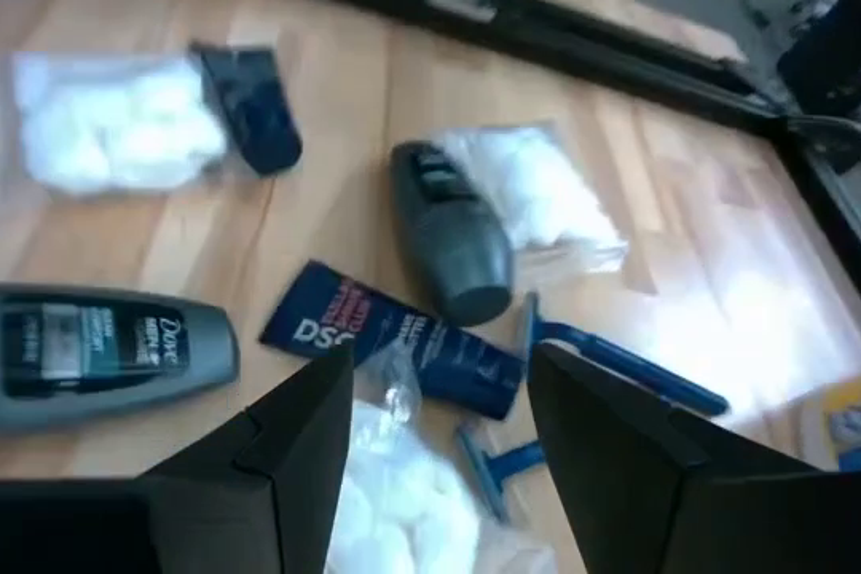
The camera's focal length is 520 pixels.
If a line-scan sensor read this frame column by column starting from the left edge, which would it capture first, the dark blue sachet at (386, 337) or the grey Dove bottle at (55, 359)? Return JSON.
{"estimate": "the grey Dove bottle"}
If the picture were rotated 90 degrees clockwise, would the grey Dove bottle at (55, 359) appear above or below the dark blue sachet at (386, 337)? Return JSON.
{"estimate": "above"}
